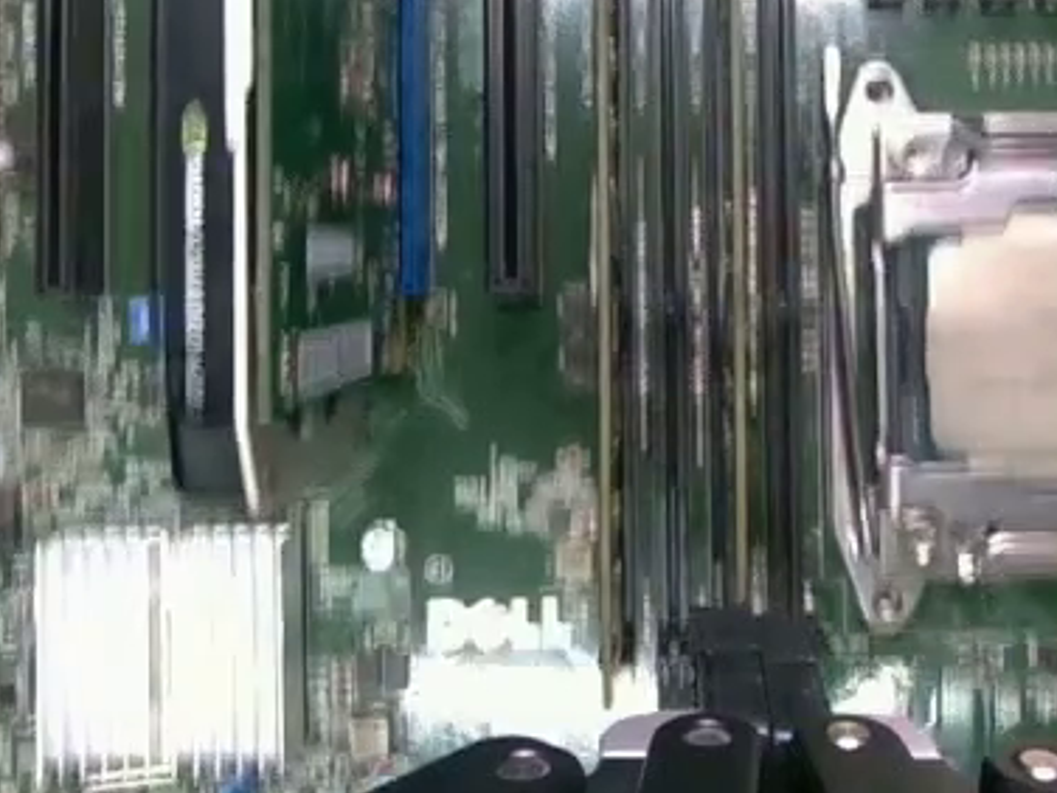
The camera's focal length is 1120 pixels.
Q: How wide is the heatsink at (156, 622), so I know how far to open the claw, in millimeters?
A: 43 mm
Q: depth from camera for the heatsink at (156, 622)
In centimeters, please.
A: 19.6 cm
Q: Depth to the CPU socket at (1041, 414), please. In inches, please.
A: 7.9 in
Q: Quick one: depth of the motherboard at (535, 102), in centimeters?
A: 20.6 cm
